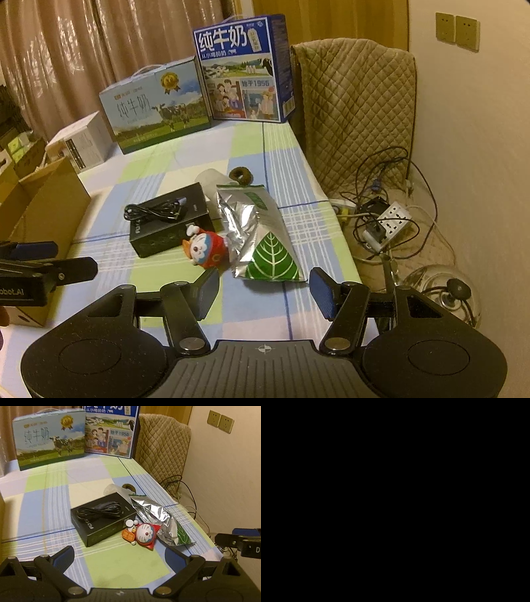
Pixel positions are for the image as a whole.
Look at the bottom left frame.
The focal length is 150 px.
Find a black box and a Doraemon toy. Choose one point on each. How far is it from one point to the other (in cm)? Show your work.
Black box: pixel (103, 519), depth ≈ 30.3 cm
Doraemon toy: pixel (142, 533), depth ≈ 29.5 cm
Offset across the image ≈ 8.4 cm
Depth offset = 30.3 − 29.5 = 0.8 cm
Total distance = √(offset across the image² + depth offset²) = √(8.4² + 0.8²) = 8.4 cm
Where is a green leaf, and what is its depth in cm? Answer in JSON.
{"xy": [159, 518], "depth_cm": 34.1}
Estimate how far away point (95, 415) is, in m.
0.507
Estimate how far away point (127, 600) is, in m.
0.054
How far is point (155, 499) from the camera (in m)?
0.446
